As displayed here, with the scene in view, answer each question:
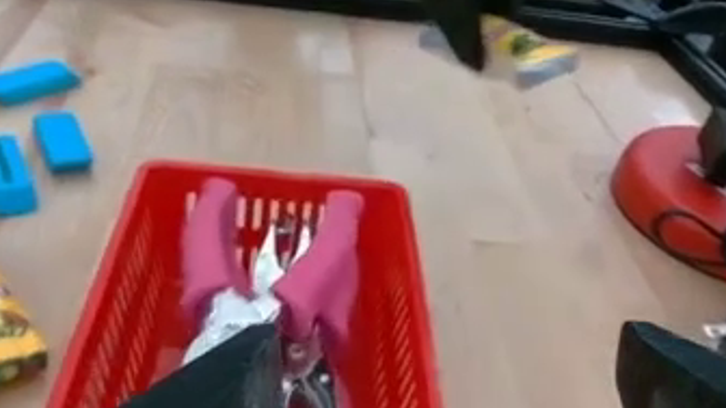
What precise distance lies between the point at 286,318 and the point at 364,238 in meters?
0.080

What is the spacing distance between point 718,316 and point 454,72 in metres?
0.278

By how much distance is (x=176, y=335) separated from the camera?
0.286 m

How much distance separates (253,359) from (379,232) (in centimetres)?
20.4

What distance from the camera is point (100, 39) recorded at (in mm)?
504

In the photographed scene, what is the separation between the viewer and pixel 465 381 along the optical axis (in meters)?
0.296

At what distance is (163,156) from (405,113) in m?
0.169

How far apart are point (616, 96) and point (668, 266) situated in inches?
8.51

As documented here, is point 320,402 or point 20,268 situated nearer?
point 320,402

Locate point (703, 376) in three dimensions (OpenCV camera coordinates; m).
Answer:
(0.041, 0.021, 0.082)

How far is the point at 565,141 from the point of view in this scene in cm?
48.6

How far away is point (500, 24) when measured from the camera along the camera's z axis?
1.195ft

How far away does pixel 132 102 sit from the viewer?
0.442 meters

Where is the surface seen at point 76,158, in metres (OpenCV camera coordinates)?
(-0.149, -0.023, 0.368)

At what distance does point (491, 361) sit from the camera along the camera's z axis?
1.005 feet

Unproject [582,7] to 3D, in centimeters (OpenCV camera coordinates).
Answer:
(21.6, -19.2, 68.5)

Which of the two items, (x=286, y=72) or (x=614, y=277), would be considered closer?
(x=614, y=277)

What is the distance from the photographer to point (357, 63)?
53.5 cm

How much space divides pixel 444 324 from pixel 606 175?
0.645 feet

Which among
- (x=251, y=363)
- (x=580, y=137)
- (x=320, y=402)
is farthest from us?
(x=580, y=137)

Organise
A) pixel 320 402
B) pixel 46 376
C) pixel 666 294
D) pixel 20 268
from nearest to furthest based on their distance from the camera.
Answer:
pixel 320 402
pixel 46 376
pixel 20 268
pixel 666 294

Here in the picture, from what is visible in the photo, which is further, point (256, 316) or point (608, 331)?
point (608, 331)

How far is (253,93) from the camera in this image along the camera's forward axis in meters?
0.474
